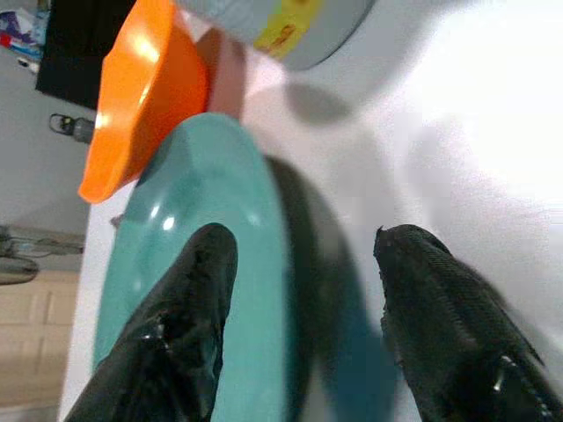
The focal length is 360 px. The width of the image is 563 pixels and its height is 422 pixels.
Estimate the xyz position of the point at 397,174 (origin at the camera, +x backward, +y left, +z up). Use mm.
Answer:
(-122, -40, 11)

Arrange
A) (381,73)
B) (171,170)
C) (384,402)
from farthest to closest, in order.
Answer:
(171,170), (381,73), (384,402)

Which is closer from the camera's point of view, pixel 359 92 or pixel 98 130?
pixel 359 92

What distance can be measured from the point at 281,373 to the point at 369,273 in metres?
0.042

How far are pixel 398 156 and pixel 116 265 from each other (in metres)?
0.218

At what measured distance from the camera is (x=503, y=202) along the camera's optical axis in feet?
0.311

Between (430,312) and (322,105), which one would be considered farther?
(322,105)

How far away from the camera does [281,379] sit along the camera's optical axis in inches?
4.04

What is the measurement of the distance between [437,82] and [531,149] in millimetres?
39

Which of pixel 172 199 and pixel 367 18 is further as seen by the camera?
pixel 172 199

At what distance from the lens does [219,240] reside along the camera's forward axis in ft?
0.295

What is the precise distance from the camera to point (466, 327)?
62 millimetres

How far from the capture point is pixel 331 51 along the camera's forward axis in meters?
0.160

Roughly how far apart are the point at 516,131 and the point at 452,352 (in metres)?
0.067

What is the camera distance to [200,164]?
0.213 metres

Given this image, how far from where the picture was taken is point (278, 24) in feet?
0.474

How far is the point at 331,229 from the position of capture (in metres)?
0.137

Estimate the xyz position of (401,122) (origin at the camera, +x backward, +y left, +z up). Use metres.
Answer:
(-0.125, -0.042, 0.029)

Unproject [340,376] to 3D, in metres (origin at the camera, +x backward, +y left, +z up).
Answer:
(-0.113, -0.019, -0.054)

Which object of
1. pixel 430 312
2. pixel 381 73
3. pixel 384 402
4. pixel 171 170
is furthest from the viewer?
pixel 171 170

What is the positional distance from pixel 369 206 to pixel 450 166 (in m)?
0.030

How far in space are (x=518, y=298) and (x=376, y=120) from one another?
2.98 inches

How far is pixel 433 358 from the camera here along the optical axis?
0.220ft
